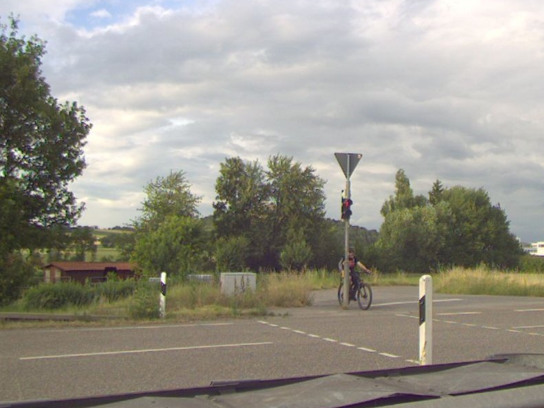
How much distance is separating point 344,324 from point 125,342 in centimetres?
472

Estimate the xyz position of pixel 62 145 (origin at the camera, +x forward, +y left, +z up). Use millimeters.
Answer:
(17936, 5482, 1460)

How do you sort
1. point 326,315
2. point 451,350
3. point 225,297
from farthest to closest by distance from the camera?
point 225,297
point 326,315
point 451,350

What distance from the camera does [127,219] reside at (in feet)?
230

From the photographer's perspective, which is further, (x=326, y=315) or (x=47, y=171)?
(x=47, y=171)

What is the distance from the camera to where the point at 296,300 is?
19.5 m

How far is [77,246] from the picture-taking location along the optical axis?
68110mm

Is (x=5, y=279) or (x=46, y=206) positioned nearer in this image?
(x=5, y=279)

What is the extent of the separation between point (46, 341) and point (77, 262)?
172 feet

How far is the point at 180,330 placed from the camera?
39.6ft

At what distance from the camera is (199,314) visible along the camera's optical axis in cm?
1523

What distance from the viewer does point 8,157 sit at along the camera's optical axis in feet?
54.4

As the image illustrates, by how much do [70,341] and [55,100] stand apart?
295 inches

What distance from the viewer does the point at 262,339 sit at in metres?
10.8

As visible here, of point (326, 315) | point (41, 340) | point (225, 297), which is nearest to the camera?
point (41, 340)

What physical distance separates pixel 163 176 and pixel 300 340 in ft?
218

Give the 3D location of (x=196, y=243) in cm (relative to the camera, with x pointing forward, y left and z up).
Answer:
(4853, 536, -279)

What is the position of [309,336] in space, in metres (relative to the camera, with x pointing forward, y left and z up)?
(11.04, -0.62, -2.10)

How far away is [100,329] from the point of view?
12.3 meters

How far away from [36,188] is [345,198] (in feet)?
27.7

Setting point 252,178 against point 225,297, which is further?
point 252,178

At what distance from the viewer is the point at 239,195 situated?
3084 inches

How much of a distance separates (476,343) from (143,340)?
17.2 ft
